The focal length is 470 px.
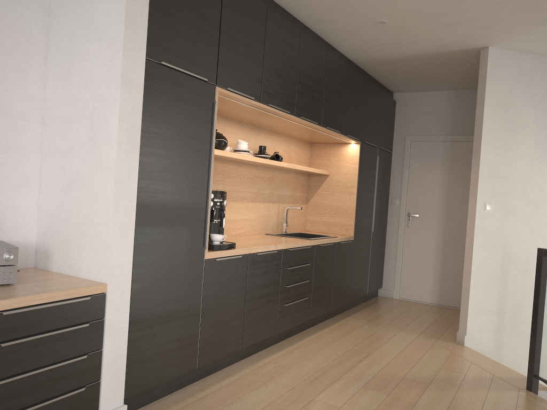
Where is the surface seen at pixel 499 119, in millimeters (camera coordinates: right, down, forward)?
(2040, -775, 4281)

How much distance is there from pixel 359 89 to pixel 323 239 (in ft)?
5.60

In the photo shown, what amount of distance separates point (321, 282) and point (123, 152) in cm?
272

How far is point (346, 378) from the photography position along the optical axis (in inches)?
130

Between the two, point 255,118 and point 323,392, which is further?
point 255,118

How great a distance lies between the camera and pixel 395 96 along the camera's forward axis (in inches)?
246

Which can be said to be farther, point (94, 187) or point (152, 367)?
point (152, 367)

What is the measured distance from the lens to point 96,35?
2401mm

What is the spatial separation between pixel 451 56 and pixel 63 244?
12.8 ft

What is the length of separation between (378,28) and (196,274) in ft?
8.43

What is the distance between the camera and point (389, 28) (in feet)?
13.0

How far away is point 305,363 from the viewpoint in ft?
11.7

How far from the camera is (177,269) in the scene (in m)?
2.77

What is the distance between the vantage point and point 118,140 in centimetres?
232

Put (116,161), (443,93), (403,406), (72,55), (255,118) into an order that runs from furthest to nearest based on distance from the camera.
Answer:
(443,93)
(255,118)
(403,406)
(72,55)
(116,161)

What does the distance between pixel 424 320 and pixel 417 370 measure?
168cm

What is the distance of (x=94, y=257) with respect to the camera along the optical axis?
2384mm

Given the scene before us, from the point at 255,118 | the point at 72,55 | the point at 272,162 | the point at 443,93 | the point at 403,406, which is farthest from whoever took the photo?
the point at 443,93

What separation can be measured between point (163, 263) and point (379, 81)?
4048mm

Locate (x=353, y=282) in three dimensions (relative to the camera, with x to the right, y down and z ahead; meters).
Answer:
(0.91, 0.88, 5.34)

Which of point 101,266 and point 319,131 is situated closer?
point 101,266

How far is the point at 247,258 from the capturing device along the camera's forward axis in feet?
11.2

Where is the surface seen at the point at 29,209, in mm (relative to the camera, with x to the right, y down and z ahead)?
(-1330, 22, 2584)
